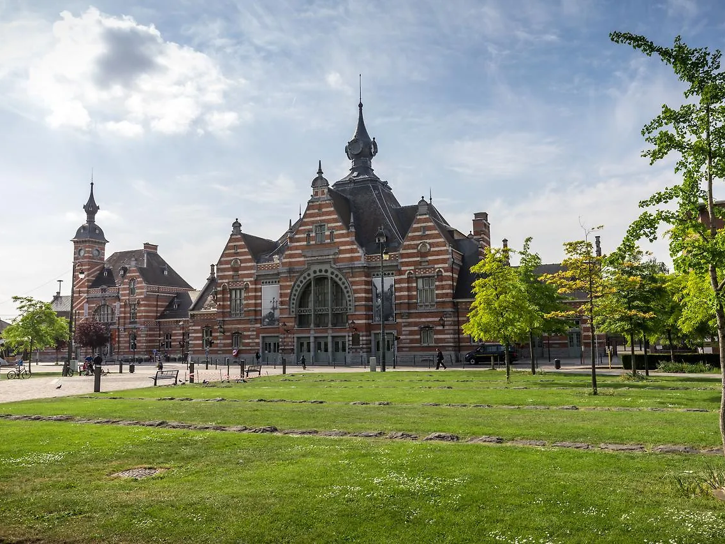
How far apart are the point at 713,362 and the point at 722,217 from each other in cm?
3197

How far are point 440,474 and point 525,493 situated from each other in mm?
1528

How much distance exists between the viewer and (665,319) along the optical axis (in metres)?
31.5

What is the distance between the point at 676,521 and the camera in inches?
285

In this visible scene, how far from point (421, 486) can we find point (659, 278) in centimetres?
2785

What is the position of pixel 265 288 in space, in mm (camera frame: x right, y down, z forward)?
(-10101, 1734, 63634)

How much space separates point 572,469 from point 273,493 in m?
4.78

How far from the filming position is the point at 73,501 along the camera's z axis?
8.54m

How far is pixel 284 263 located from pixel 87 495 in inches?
2110

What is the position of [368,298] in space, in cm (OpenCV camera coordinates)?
(55, 251, 5831)

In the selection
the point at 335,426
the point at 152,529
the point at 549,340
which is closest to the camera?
the point at 152,529

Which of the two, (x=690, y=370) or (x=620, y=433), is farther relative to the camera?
(x=690, y=370)

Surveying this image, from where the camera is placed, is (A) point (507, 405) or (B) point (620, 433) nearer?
(B) point (620, 433)

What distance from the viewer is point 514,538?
685cm

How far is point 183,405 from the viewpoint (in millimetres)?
20363

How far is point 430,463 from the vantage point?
10.2 meters

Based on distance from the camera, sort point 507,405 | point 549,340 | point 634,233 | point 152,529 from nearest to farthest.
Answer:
point 152,529 < point 634,233 < point 507,405 < point 549,340

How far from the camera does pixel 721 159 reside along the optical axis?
917 cm

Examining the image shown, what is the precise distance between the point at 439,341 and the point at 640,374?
24453 mm

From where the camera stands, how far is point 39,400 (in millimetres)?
23087

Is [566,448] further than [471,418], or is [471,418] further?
[471,418]

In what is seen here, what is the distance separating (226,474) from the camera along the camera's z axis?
9933mm

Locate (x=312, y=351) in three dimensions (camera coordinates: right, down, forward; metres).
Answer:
(-4.95, 7.84, 59.88)
